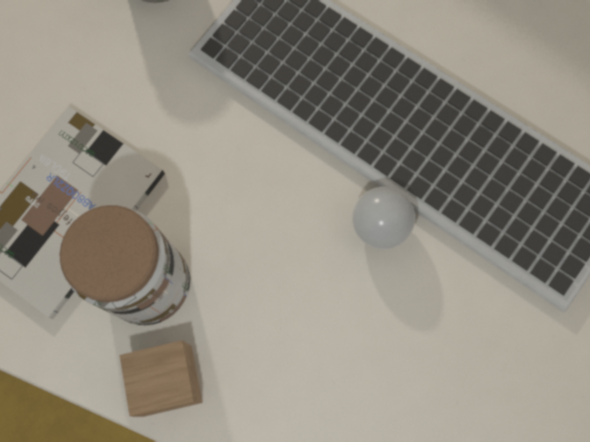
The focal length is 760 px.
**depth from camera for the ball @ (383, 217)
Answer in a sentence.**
The distance from the camera to the ball @ (383, 217) comes out to 656 mm.

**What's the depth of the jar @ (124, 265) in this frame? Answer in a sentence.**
Seen from the camera, the jar @ (124, 265) lies at a depth of 572 mm.

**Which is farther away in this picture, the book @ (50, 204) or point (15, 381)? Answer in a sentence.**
Between the book @ (50, 204) and point (15, 381), the greater distance from the camera belongs to point (15, 381).

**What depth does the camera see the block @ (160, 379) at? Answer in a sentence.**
Seen from the camera, the block @ (160, 379) lies at a depth of 637 mm.

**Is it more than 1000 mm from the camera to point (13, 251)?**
nope

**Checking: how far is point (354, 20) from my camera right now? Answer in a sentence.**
Point (354, 20) has a depth from the camera of 753 mm.

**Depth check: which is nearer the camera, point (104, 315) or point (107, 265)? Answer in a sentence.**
Between point (104, 315) and point (107, 265), the one that comes first in depth is point (107, 265).

